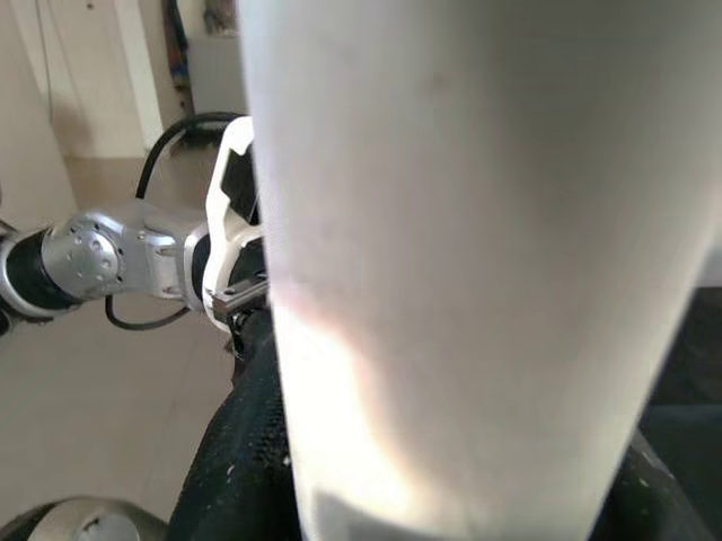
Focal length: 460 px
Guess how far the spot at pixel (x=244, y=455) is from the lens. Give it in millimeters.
approximately 62 mm

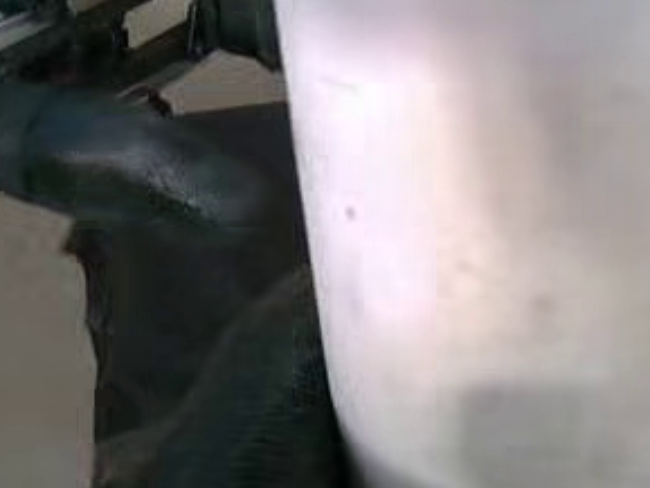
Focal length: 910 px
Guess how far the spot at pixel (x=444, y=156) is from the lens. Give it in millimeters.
approximately 54 mm

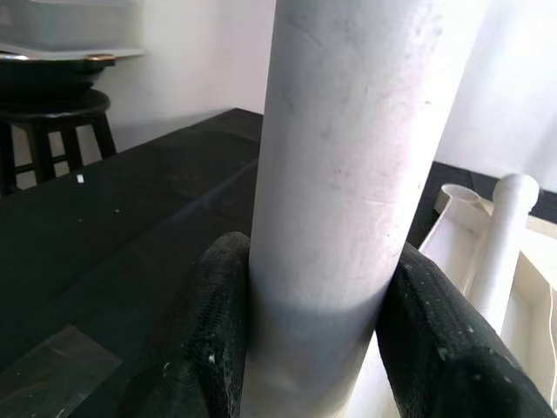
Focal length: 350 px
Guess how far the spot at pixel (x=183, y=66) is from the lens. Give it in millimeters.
approximately 801 mm

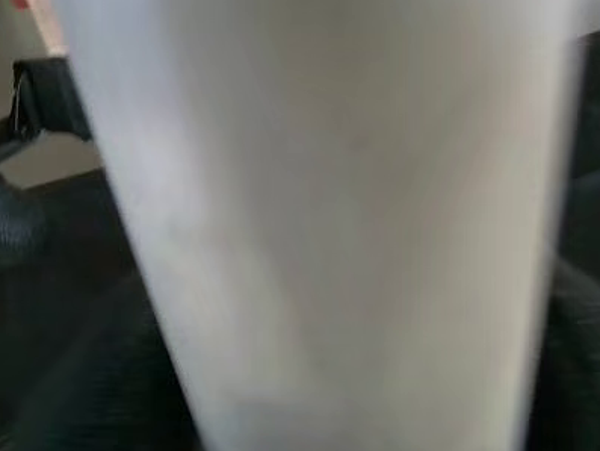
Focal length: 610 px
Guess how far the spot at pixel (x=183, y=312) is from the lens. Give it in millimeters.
approximately 60 mm

